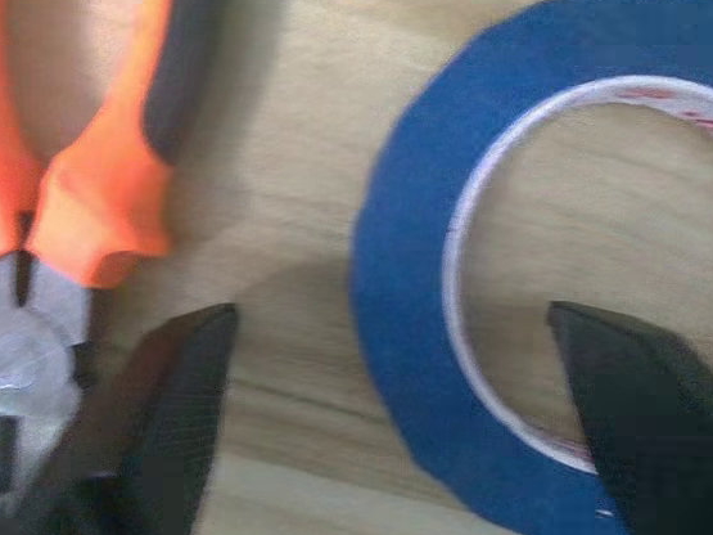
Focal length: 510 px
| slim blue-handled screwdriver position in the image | not in the image |
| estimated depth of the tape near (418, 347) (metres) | 0.100 |
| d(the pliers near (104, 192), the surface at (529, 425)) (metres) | 0.096 |
